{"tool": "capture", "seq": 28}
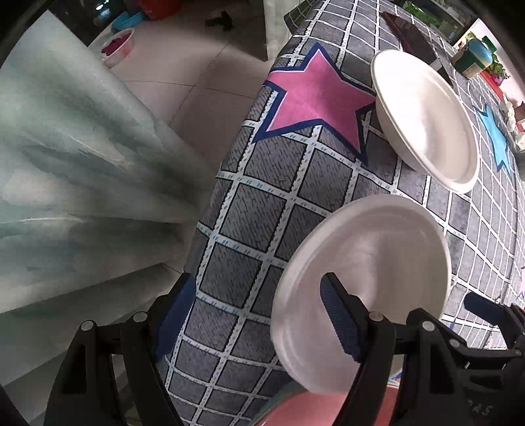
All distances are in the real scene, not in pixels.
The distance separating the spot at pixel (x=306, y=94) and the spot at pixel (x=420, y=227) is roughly 13 centimetres.
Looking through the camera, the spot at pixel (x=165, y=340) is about 7 centimetres away.
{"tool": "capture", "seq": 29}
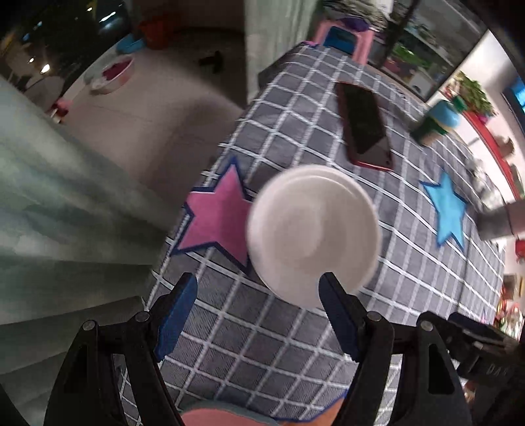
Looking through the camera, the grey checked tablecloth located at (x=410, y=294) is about 20 centimetres away.
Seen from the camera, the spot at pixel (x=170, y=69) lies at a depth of 99 centimetres.
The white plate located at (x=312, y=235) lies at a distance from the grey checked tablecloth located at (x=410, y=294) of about 17 centimetres.
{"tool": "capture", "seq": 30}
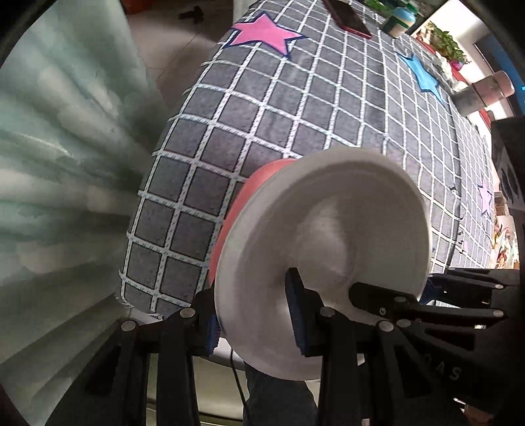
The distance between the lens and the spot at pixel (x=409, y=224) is 11 centimetres.
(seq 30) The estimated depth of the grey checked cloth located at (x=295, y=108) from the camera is 18 centimetres.
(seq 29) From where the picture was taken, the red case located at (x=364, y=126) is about 24 centimetres away.
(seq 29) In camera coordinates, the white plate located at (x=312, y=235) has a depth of 20 centimetres.
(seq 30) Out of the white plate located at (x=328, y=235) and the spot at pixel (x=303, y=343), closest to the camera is the spot at pixel (x=303, y=343).
